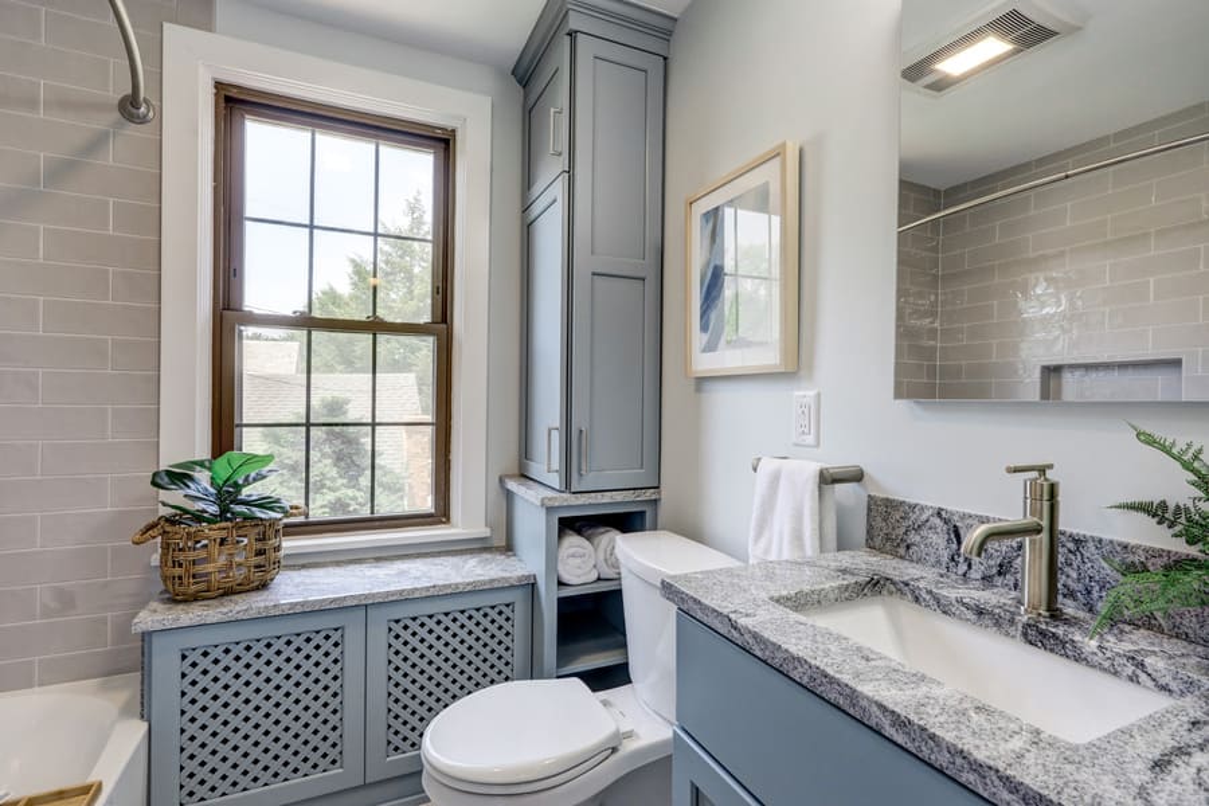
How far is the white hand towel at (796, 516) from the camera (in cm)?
122.0
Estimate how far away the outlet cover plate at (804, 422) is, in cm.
132.4
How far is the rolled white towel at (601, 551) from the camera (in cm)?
190.1
